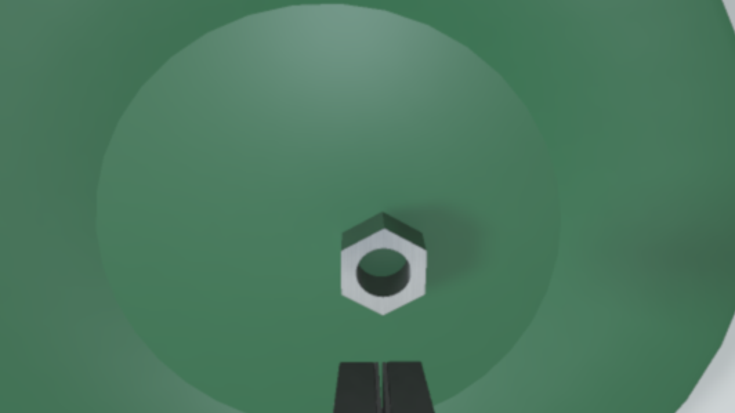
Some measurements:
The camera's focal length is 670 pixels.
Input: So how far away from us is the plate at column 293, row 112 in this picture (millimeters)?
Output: 199 mm
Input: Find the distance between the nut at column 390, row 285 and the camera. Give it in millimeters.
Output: 215 mm
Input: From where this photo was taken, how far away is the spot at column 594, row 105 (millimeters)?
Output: 195 mm
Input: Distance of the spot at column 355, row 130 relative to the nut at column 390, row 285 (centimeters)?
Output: 5.1 cm
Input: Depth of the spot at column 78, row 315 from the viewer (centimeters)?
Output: 22.0 cm
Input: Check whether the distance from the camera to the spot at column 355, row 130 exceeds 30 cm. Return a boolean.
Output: false
